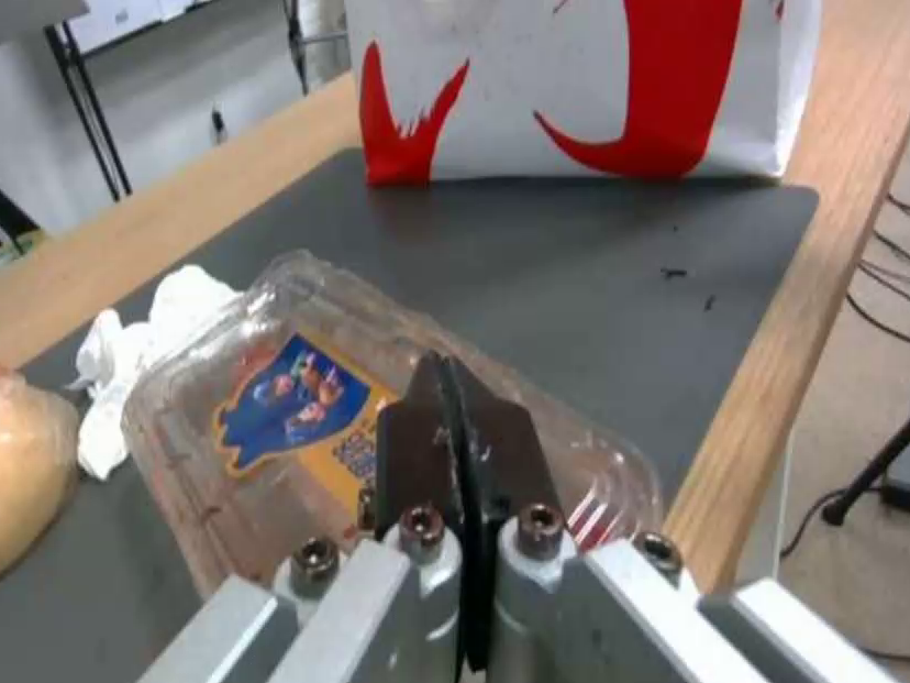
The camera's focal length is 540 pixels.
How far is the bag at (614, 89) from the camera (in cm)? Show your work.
Physical span ≈ 27.8 cm
Endpoints: (358, 89), (807, 89)
Apparent span = 807 − 358 = 449 px
Depth = focal length × physical span / apparent span = 540 × 27.8 / 449 = 33.4 cm
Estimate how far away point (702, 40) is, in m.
0.265
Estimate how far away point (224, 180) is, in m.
0.567
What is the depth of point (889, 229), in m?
1.566
